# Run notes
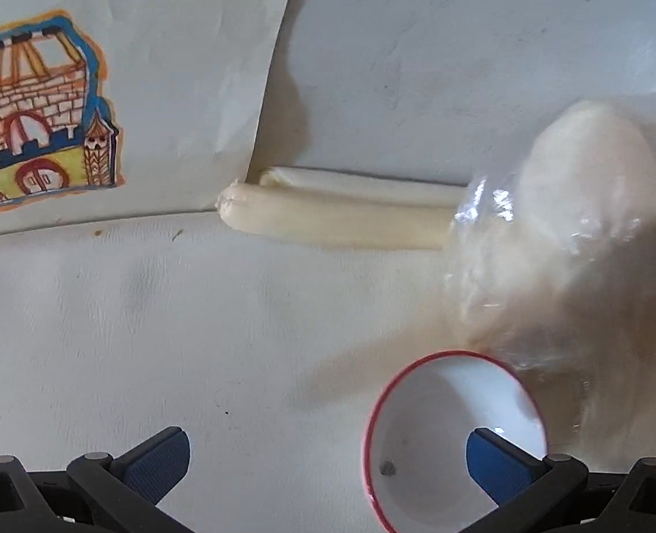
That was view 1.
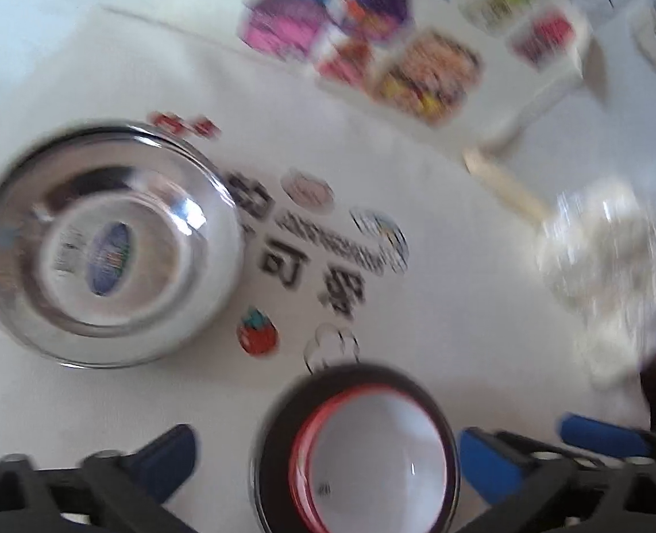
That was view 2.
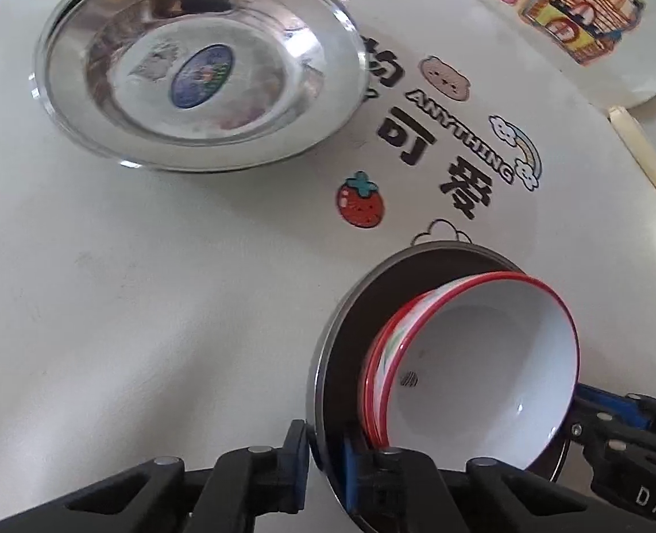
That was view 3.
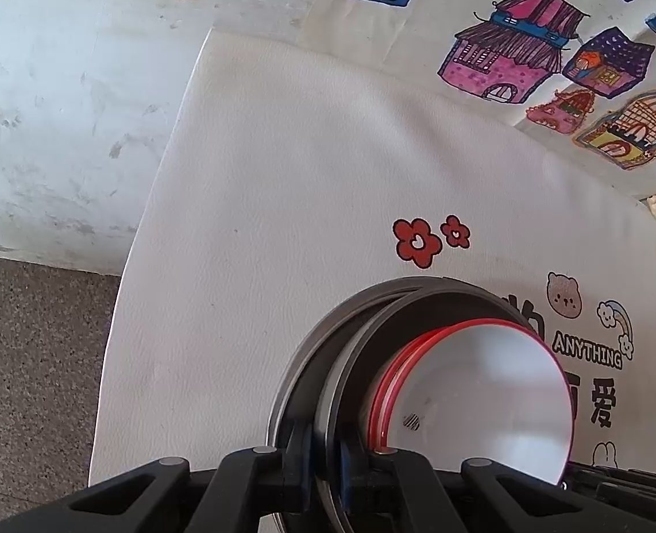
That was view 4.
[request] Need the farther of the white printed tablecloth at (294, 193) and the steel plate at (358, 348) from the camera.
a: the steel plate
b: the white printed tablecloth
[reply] b
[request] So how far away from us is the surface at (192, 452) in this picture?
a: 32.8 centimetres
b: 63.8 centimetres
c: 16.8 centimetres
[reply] c
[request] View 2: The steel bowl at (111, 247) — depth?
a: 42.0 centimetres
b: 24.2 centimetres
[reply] b
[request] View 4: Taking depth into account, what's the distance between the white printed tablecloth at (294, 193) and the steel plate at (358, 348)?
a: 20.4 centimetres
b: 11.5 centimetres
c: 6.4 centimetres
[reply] b
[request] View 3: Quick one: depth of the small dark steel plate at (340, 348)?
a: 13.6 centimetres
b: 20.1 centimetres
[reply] a
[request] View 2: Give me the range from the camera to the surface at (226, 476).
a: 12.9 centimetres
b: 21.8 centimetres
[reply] b
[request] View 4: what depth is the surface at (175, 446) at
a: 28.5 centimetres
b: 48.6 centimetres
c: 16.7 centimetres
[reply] c
